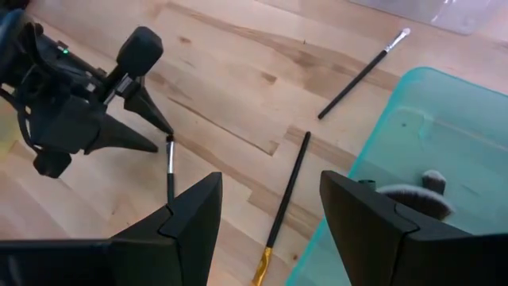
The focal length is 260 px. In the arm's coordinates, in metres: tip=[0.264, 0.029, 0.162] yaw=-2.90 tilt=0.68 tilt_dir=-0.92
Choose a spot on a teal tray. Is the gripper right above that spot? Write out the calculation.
Teal tray: pixel (440, 131)
Going straight down, the gripper lands at: (314, 198)
Gap right in the image ≈ 0.126 m
Gap up in the image ≈ 0.064 m
Image right, in the arm's axes = (cos(yaw), sin(yaw)) = (cos(-2.90), sin(-2.90)) = (-0.971, -0.239)
Image up, in the arm's axes = (-sin(yaw), cos(yaw)) = (0.239, -0.971)
Move = gap right · image right + gap up · image up = 0.126 · (-0.971, -0.239) + 0.064 · (0.239, -0.971) = (-0.107, -0.092) m
Goal = tip + move = (0.264, 0.029) + (-0.107, -0.092) = (0.157, -0.063) m
Distance to move = √((-0.107)² + (-0.092)²) = 0.141 m
Lined up (within 0.02 m)? 0.141 ≥ 0.02, so no
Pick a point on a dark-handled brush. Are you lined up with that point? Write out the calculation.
Dark-handled brush: pixel (279, 218)
Going straight down, the gripper lands at: (314, 198)
Gap right in the image ≈ -0.037 m
Gap up in the image ≈ -0.020 m
Image right, in the arm's axes = (cos(yaw), sin(yaw)) = (cos(-2.90), sin(-2.90)) = (-0.971, -0.239)
Image up, in the arm's axes = (-sin(yaw), cos(yaw)) = (0.239, -0.971)
Move = gap right · image right + gap up · image up = -0.037 · (-0.971, -0.239) + (-0.020) · (0.239, -0.971) = (0.031, 0.028) m
Goal = tip + move = (0.264, 0.029) + (0.031, 0.028) = (0.295, 0.057) m
Distance to move = √(0.031² + 0.028²) = 0.042 m
Lined up (within 0.02 m)? 0.042 ≥ 0.02, so no
